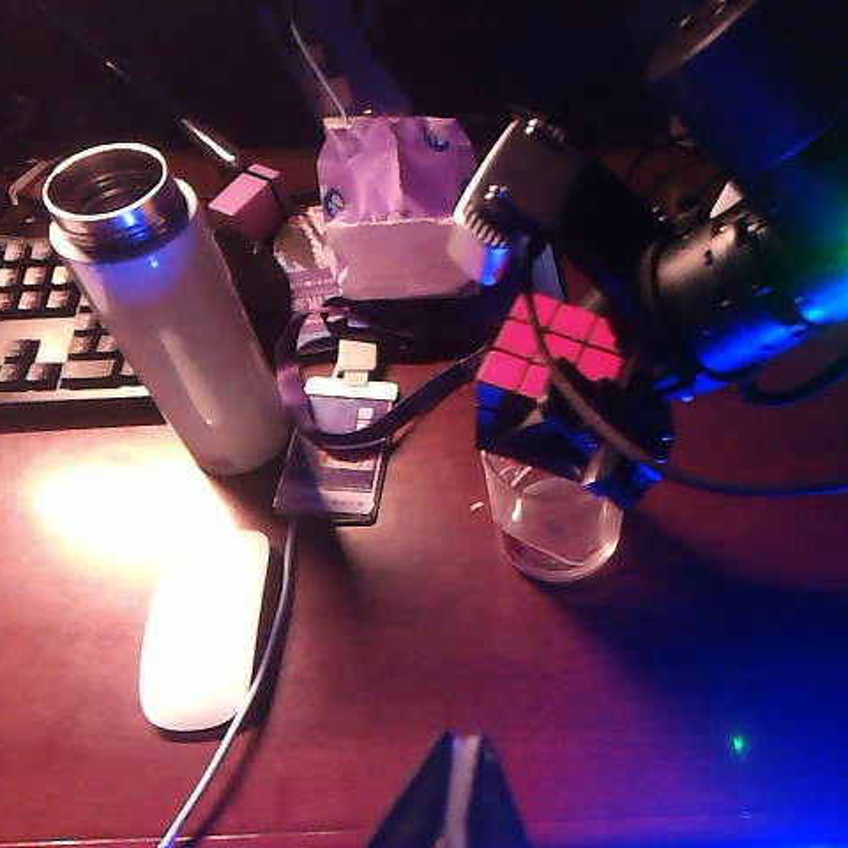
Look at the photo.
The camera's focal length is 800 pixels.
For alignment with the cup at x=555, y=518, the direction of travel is right.
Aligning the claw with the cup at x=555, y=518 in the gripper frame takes 0.014 m to the right and 0.160 m down.
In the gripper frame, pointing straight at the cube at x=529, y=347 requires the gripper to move down.
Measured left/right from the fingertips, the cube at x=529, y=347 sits 0.001 m to the right.
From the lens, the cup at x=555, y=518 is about 0.409 m away.
